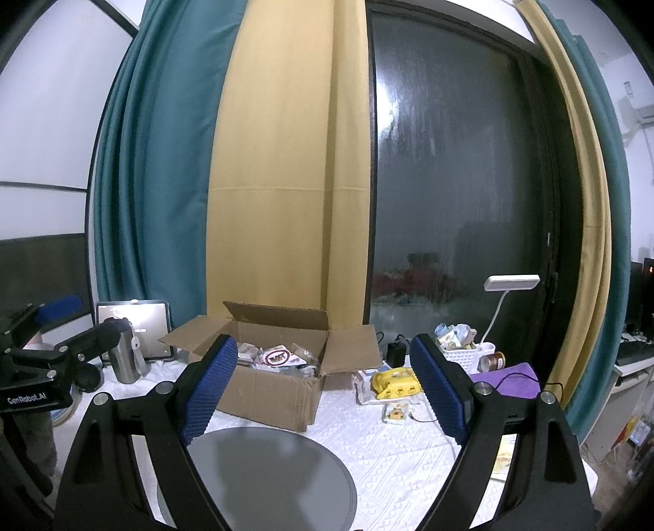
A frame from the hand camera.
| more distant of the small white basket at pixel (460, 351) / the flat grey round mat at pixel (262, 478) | small white basket |
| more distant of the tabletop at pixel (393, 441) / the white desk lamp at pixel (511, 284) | white desk lamp |
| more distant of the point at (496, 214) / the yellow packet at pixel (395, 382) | point at (496, 214) |
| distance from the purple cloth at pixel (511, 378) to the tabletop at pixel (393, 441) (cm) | 33 |
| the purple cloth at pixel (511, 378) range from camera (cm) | 43 |
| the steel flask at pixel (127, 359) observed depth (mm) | 437 |
